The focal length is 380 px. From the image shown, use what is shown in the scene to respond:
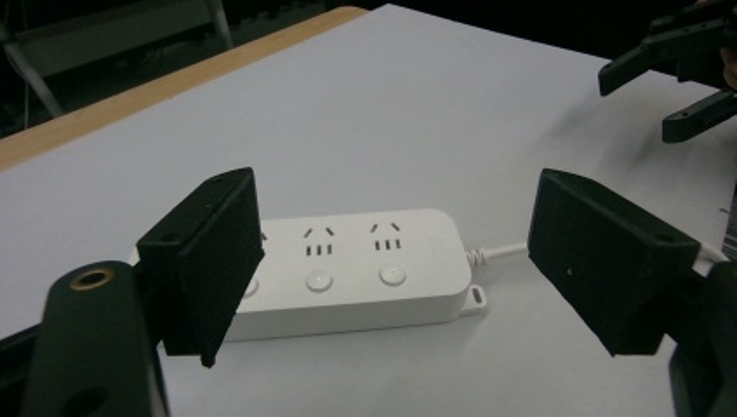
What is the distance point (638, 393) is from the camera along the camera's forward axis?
0.640 ft

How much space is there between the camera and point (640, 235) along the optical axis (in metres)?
0.070

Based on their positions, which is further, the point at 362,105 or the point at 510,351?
the point at 362,105

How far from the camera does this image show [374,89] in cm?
43.9

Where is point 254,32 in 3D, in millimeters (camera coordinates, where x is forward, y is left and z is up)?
(2228, 667, 1046)

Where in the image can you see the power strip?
[348, 268]

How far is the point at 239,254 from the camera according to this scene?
0.302 ft

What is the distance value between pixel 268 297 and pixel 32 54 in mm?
1797

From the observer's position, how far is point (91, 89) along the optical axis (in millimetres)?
1761

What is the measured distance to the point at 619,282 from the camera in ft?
0.244

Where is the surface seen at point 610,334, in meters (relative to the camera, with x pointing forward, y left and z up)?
(0.078, -0.051, -0.026)

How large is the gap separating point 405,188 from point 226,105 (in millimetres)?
237

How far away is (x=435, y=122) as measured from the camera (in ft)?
1.264

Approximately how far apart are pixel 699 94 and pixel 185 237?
547mm

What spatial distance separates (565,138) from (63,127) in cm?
53.0

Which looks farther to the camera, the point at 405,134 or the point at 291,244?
the point at 405,134

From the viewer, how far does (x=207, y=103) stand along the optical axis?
1.381 feet
